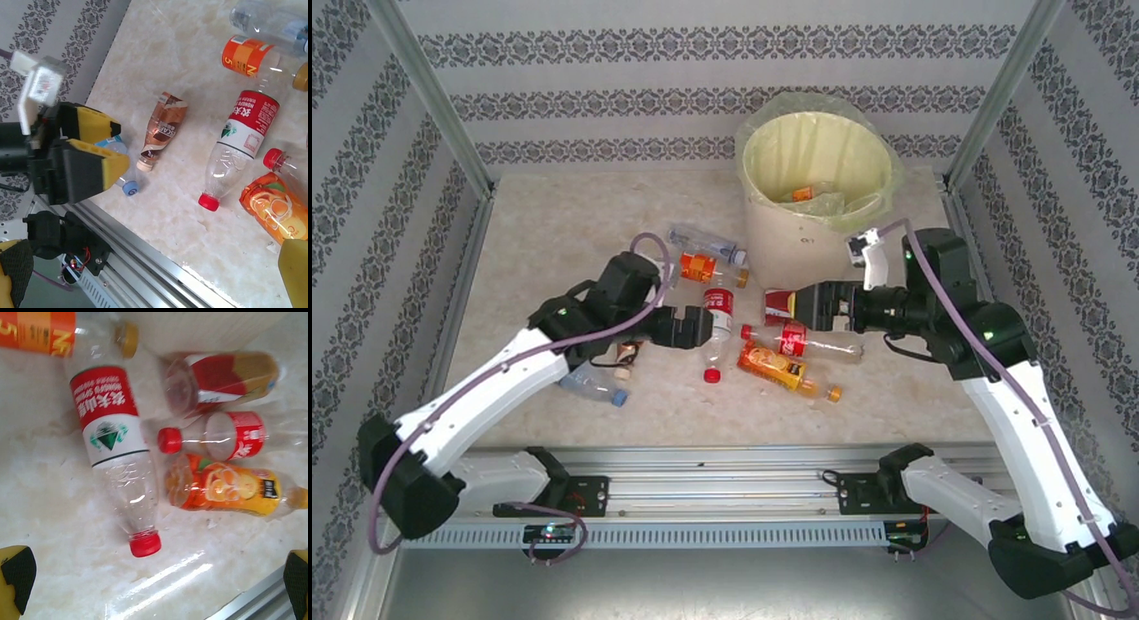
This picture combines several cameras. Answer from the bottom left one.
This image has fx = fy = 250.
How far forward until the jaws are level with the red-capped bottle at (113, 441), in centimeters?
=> 15
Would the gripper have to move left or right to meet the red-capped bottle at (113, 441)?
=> left
